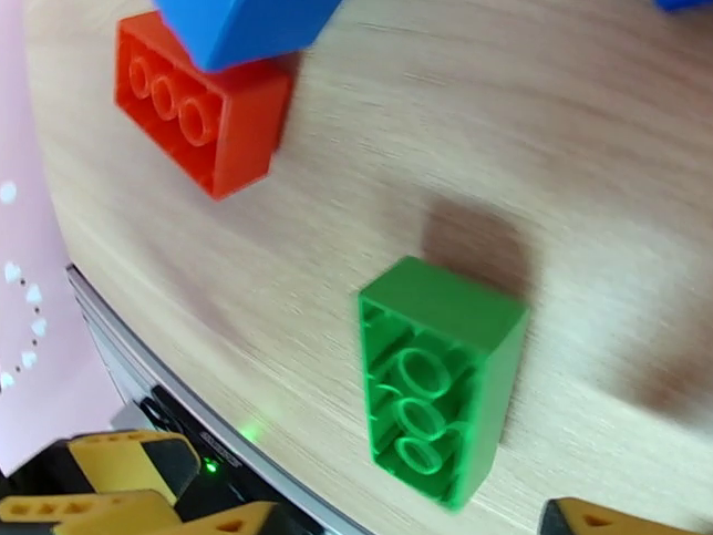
Prompt: If the green lego @ (443,338) stays put and the red lego @ (216,123) is nudged sideways toward it, is the red lego @ (216,123) nudged right or left?
Response: Right

Prompt: If the green lego @ (443,338) is dragged toward the red lego @ (216,123), which side of the green lego @ (443,338) leads, left or right?
Response: Left

